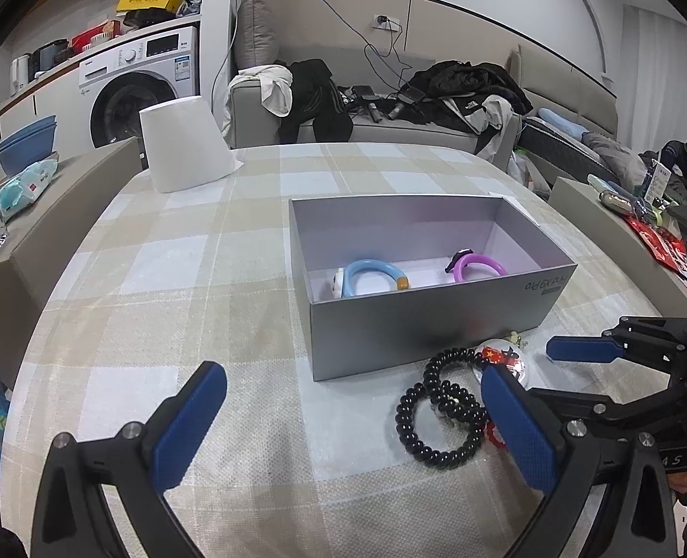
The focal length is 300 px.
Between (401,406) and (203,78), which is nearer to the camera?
(401,406)

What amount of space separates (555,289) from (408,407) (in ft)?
0.428

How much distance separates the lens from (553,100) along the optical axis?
1.616 metres

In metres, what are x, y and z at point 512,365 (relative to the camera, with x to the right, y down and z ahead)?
(0.109, 0.055, 0.164)

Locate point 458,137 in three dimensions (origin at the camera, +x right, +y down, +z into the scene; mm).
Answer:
(520, -649, 1174)

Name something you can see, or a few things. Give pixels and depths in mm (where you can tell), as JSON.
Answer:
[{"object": "purple bracelet", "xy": [478, 266]}, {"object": "black bead bracelet", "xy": [441, 413]}, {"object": "white paper roll", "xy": [185, 146], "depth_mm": 313}, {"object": "blue bracelet", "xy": [374, 276]}, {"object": "round badge", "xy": [504, 360]}, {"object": "grey open box", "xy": [429, 322], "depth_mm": 148}]

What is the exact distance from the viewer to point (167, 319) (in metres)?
0.183

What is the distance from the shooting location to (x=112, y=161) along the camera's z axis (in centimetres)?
37.1

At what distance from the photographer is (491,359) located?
0.169m

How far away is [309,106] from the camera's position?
105.7cm

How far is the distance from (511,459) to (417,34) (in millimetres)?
2081

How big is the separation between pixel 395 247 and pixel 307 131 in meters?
0.973

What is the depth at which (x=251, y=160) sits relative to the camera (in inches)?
16.83

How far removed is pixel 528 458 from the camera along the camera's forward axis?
61mm

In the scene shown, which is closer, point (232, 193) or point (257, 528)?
point (257, 528)

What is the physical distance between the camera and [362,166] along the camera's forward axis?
1.398 feet

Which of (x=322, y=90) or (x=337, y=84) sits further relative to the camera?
(x=337, y=84)

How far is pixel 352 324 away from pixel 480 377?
94 mm
